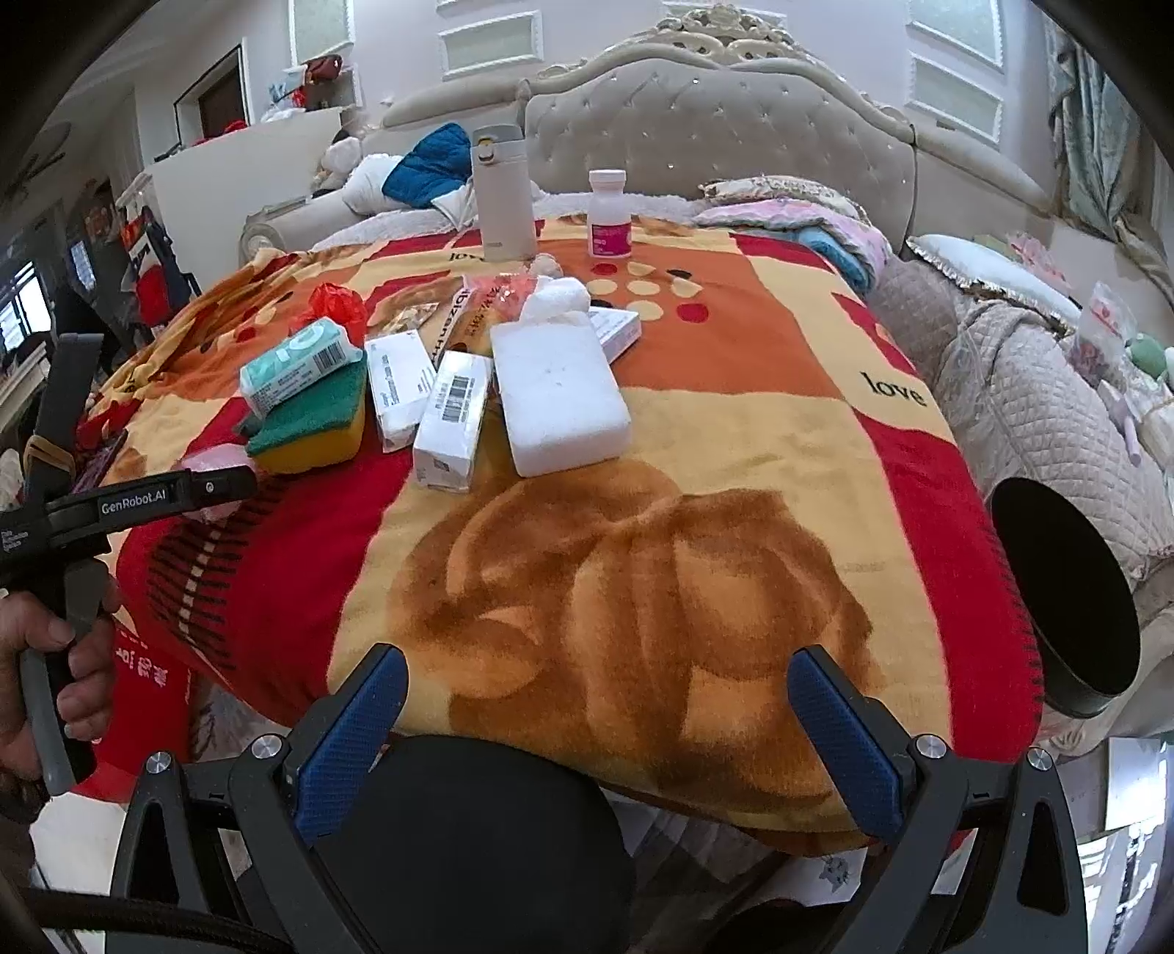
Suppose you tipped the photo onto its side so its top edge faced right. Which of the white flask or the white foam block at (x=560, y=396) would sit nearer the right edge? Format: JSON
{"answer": "the white flask"}
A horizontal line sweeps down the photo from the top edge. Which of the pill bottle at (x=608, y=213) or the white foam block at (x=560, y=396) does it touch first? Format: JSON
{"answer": "the pill bottle"}
